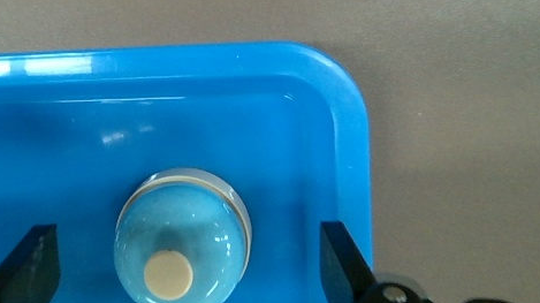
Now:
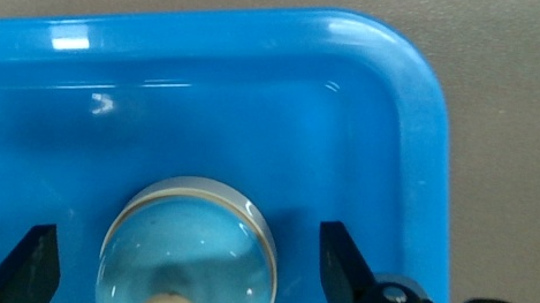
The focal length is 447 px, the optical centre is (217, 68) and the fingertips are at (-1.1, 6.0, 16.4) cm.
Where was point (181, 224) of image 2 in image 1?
[177, 202]
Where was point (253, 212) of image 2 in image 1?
[234, 196]
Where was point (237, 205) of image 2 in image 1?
[221, 189]
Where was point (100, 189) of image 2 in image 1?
[113, 179]
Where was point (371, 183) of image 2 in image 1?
[317, 170]
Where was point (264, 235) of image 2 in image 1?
[241, 212]
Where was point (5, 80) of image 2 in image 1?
[35, 95]
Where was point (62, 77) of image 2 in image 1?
[83, 94]
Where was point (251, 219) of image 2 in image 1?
[231, 200]
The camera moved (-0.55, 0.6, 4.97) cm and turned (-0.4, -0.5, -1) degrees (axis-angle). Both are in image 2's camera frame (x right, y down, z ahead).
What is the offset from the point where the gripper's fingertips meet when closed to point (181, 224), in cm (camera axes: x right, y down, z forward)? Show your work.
In image 1: (177, 202)
Lens distortion: small
With the camera's turn undone = (177, 202) rotated by (0.4, 0.5, 1) degrees = (179, 198)
Parallax in y = 198 - 224 = -26 px
Pixels from centre = 198 - 68 = 130 px
Depth = (focal length · move down - pixels from centre · move ahead) / parallax = (447 · 0.6 - 130 · 4.97) / (-26) = (268.2 - 646.1) / (-26) = -377.9 / (-26) = 14.5 cm
Right of the camera = (x - centre x) · depth / focal length = (181 - 217) · 14.5 / 447 = -1.2 cm
Down from the camera = (y - centre y) · depth / focal length = (224 - 68) · 14.5 / 447 = 5.1 cm
From the fingertips = (right, down, depth) - fingertips = (-1.2, 5.1, 14.5) - (-1.1, 6.0, 16.4) = (-0.1, -0.9, -1.9) cm
Between the fingers? maybe
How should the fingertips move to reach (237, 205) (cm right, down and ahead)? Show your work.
In image 1: (221, 189)
Lens distortion: small, but there's too little parallax to triangulate reliably
Estimated depth ≈ 15.4 cm
Right of the camera = (x - centre x) · depth / focal length = (237 - 217) · 15.4 / 447 = 0.7 cm
Down from the camera = (y - centre y) · depth / focal length = (205 - 68) · 15.4 / 447 = 4.7 cm
From the fingertips = (right, down, depth) - fingertips = (0.7, 4.7, 15.4) - (-1.1, 6.0, 16.4) = (1.8, -1.3, -1.0) cm
Between the fingers? maybe
